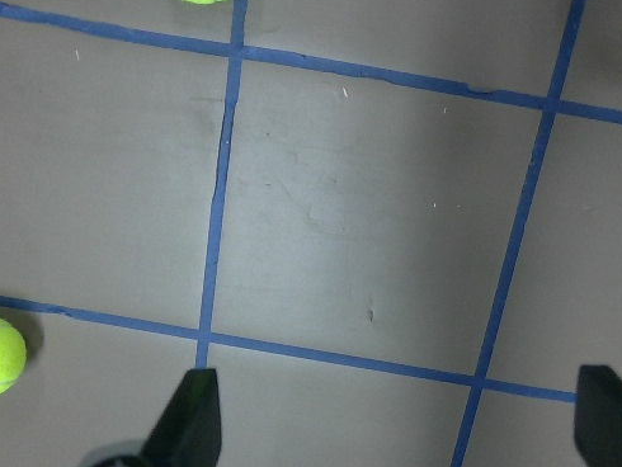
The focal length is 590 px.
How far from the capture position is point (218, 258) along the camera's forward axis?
498mm

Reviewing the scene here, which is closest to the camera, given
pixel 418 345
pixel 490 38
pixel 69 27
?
pixel 490 38

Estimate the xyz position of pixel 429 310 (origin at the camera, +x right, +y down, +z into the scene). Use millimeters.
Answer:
(99, 64, 492)

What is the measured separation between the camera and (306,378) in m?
0.522

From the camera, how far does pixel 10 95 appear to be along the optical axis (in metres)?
0.476

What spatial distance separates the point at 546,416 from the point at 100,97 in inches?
17.97

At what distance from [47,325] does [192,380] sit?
17.48 inches

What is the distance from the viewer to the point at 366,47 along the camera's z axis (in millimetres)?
438

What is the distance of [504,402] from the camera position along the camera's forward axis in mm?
510

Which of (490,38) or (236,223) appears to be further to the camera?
(236,223)

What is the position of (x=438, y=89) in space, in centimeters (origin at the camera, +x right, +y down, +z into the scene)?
(9.6, -10.9, 44.1)

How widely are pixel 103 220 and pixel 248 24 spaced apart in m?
0.197

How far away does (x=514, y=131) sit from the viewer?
0.444 metres

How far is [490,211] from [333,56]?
0.562 ft

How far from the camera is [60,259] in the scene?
20.16 inches

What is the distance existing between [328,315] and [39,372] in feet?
0.867

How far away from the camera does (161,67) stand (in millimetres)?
458

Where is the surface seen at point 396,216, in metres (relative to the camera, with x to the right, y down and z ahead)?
(0.069, -0.014, 0.472)

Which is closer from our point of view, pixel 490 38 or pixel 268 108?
pixel 490 38

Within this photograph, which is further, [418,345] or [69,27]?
[418,345]

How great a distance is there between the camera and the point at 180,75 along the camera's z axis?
0.458 m

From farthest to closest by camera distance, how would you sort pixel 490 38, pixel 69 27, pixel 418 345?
pixel 418 345 > pixel 69 27 > pixel 490 38

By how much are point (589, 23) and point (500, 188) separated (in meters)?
0.135
